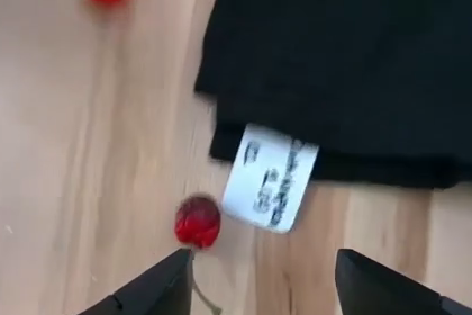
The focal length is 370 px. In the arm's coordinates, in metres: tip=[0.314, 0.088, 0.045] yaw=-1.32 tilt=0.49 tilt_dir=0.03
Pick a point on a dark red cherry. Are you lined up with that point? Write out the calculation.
Dark red cherry: at (199, 222)
Where the gripper would land: (245, 262)
Offset right in the picture ≈ -0.021 m
Offset up in the picture ≈ 0.017 m
Picture right, in the arm's axes = (cos(yaw), sin(yaw)) = (cos(-1.32), sin(-1.32)) = (0.248, -0.969)
Picture up, in the arm's axes = (-sin(yaw), cos(yaw)) = (0.969, 0.248)
Move = offset right × picture right + offset up × picture up = -0.021 × (0.248, -0.969) + 0.017 × (0.969, 0.248) = (0.011, 0.025) m
Target = tip + move = (0.314, 0.088) + (0.011, 0.025) = (0.325, 0.113) m
Distance to move = √(0.011² + 0.025²) = 0.027 m
Lined up (within 0.02 m)? 0.027 ≥ 0.02, so no
